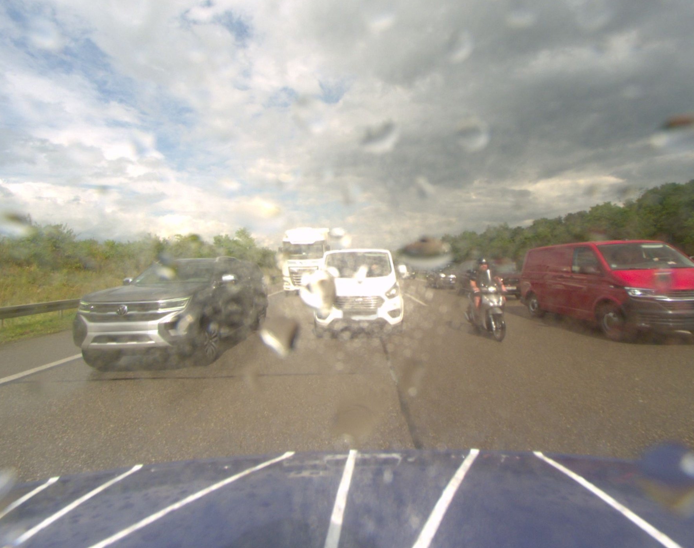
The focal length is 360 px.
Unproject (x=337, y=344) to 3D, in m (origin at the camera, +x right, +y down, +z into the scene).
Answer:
(-0.19, 1.51, 7.75)

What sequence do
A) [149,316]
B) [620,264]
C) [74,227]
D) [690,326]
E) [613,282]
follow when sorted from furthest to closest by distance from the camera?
[74,227], [620,264], [613,282], [690,326], [149,316]

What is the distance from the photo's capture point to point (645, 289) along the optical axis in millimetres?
5974

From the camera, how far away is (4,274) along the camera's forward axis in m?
17.7

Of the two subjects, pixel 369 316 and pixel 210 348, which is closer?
pixel 210 348

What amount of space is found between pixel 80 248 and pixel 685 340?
28738 mm

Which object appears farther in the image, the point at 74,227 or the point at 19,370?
the point at 74,227

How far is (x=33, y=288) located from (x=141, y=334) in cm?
1791

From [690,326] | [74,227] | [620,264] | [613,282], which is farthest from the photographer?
[74,227]

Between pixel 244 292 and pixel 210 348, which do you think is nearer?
pixel 210 348

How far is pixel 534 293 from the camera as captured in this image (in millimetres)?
9335

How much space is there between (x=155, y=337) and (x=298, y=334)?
4.22 metres

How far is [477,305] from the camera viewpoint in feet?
25.3

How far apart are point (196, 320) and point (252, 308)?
316cm

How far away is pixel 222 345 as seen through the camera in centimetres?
665

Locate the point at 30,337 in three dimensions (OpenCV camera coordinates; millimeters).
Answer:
(-8325, 1661, 9679)

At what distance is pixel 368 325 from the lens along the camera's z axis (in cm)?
729

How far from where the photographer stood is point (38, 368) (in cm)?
652

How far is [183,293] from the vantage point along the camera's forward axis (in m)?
6.05

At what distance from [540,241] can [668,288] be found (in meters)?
75.6

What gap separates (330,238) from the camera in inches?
919

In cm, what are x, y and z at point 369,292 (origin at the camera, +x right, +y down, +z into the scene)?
(48, 37, 737)

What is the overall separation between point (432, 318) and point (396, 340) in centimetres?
344
